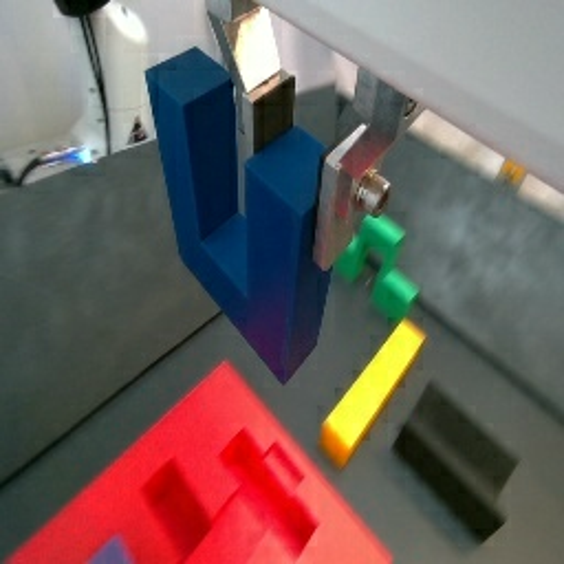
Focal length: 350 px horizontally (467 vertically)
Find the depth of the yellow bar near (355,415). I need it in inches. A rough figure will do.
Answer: 16 inches
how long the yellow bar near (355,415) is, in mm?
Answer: 206 millimetres
